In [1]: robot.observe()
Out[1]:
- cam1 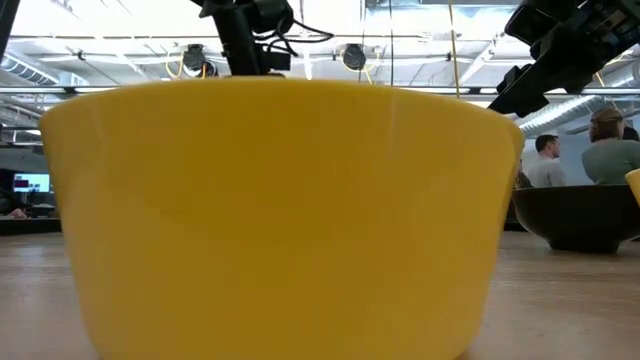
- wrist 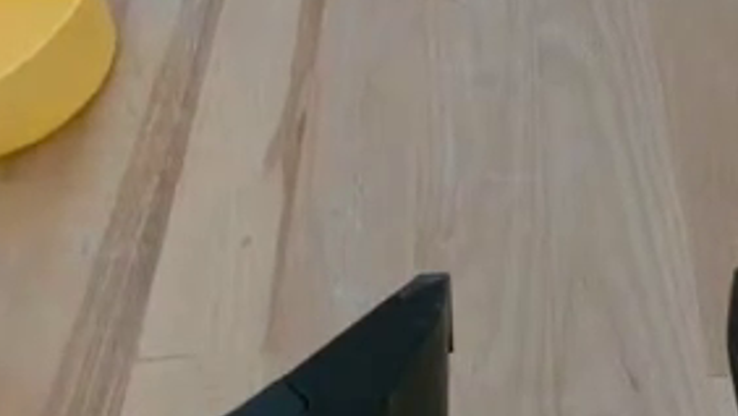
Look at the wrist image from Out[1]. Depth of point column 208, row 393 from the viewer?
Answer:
about 287 mm
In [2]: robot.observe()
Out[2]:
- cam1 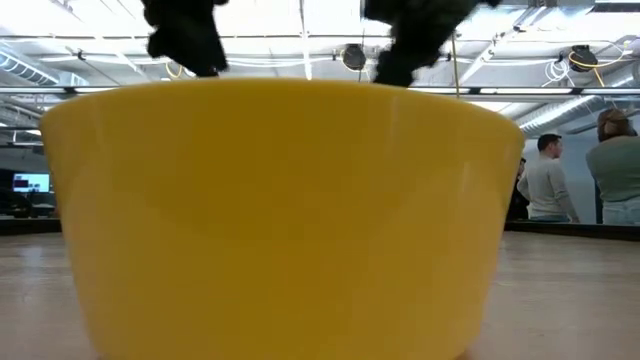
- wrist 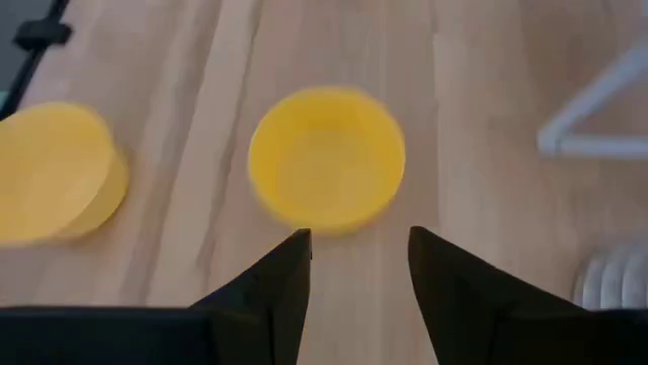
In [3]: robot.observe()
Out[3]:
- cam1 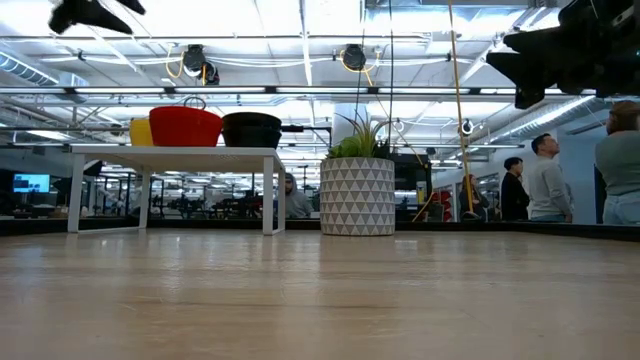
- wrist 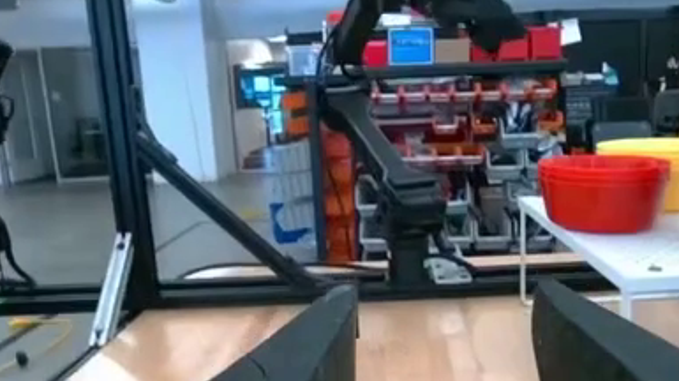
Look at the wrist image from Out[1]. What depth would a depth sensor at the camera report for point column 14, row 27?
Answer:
about 408 mm
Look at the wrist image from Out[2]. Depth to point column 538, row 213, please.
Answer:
about 275 mm
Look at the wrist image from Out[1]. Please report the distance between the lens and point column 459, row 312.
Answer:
about 279 mm
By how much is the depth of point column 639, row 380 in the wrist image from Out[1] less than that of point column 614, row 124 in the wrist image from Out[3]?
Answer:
1989 mm
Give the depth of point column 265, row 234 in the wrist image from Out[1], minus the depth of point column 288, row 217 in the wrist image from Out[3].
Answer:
-2935 mm
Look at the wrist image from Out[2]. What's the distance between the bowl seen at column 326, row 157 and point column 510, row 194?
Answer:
about 162 mm
